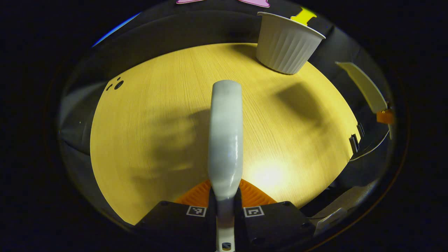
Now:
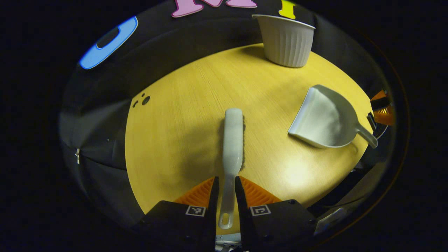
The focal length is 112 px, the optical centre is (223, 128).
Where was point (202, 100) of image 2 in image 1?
[172, 95]
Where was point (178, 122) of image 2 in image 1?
[142, 117]
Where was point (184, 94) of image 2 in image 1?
[155, 85]
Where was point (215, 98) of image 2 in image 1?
[187, 95]
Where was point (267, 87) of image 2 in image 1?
[249, 91]
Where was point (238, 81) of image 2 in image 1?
[218, 79]
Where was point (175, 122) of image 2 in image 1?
[139, 117]
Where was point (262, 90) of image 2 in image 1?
[242, 92]
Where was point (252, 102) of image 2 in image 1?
hidden
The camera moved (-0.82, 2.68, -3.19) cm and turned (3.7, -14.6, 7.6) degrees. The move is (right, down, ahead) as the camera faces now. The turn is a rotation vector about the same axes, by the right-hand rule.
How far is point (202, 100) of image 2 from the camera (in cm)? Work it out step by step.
Match in image 1: (172, 95)
Lens distortion: too large to triangulate
Estimated depth ≈ 29.9 cm
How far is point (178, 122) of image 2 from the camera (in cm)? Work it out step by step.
Match in image 1: (142, 117)
Lens distortion: too large to triangulate
Estimated depth ≈ 28.6 cm
